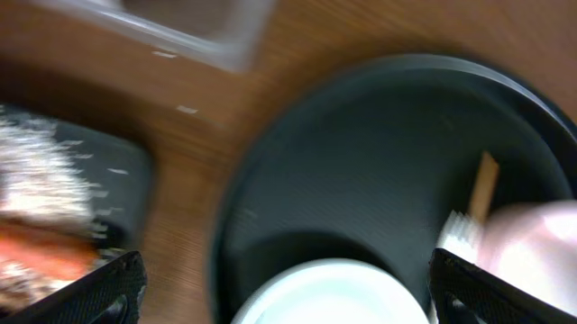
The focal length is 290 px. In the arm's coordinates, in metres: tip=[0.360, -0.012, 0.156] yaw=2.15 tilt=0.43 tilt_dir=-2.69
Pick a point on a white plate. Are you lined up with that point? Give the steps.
White plate: at (331, 291)
Where the gripper would land: (276, 194)
Error right in the picture ≈ 0.050 m
Error up in the picture ≈ -0.088 m
Picture right, in the arm's axes = (cos(yaw), sin(yaw)) = (cos(2.15), sin(2.15)) = (-0.547, 0.837)
Picture up, in the arm's axes = (-sin(yaw), cos(yaw)) = (-0.837, -0.547)
Move = error right * picture right + error up * picture up = 0.050 * (-0.547, 0.837) + (-0.088) * (-0.837, -0.547) = (0.046, 0.090) m
Goal = tip + move = (0.360, -0.012) + (0.046, 0.090) = (0.406, 0.078) m
Distance to move = sqrt(0.046^2 + 0.090^2) = 0.101 m
Lined up (within 0.02 m)? 0.101 >= 0.02, so no
